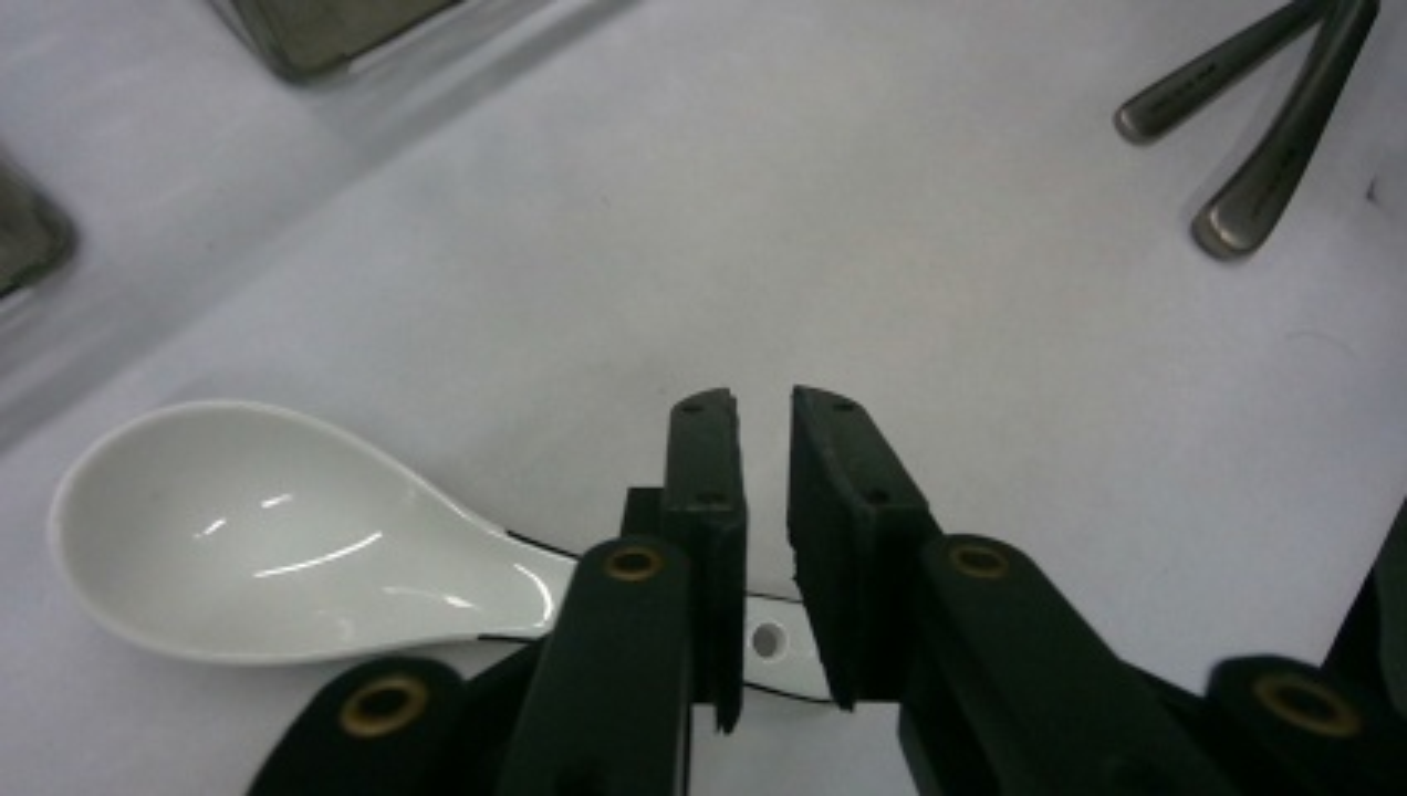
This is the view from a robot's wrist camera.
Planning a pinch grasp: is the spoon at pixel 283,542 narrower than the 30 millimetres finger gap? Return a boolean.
False
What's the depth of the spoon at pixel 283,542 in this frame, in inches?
5 inches
